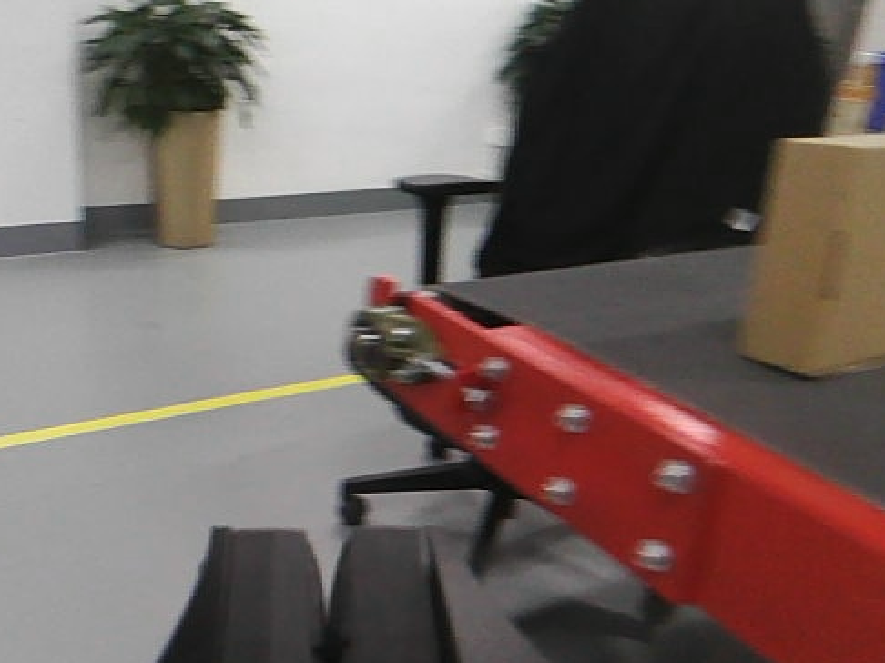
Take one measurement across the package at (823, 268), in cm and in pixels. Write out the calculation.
Physical size ≈ 18.9 cm
Endpoints: (823, 137), (823, 376)
Apparent size = 376 − 137 = 239 px
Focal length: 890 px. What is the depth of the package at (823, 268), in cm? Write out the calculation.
Depth = focal length × physical size ÷ apparent size = 890 × 18.9 ÷ 239 = 70.4 cm
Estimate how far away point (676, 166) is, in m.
1.562
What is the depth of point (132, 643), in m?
1.479
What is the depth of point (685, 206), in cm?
157.6
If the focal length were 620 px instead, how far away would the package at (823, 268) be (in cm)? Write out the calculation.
Depth = focal length × physical size ÷ apparent size = 620 × 18.9 ÷ 239 = 49.0 cm
